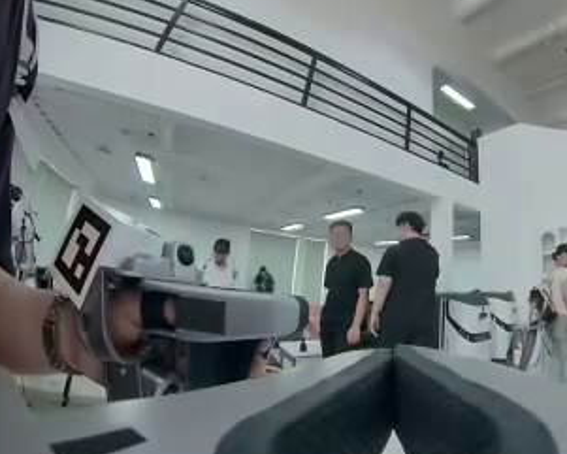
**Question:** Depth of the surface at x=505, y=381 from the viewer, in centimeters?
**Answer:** 6.0

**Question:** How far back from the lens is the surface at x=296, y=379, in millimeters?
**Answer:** 87

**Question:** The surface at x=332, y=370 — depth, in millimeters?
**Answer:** 93

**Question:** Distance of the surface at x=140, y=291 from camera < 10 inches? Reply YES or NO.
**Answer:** YES

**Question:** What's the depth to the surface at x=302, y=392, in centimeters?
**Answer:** 7.9

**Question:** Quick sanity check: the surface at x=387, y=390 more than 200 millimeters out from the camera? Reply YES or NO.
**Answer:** NO

